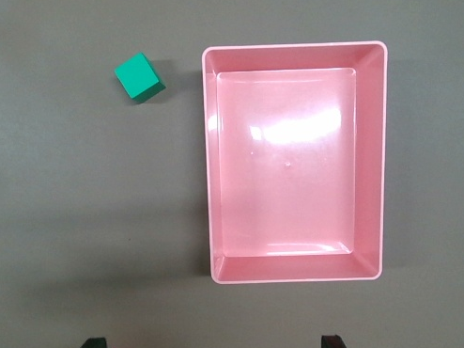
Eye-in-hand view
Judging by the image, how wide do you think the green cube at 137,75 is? about 4.9 centimetres
